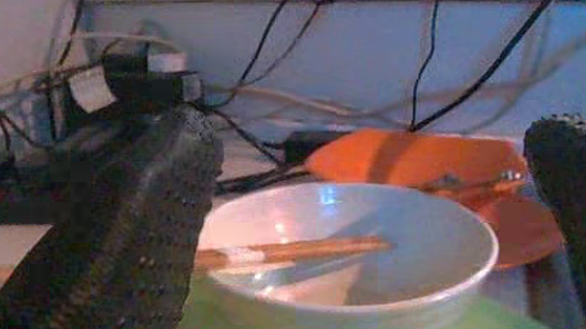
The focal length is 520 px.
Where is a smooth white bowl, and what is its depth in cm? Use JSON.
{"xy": [346, 316], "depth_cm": 20.4}
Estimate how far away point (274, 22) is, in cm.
68.4
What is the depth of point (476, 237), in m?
0.278
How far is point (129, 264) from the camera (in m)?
0.065
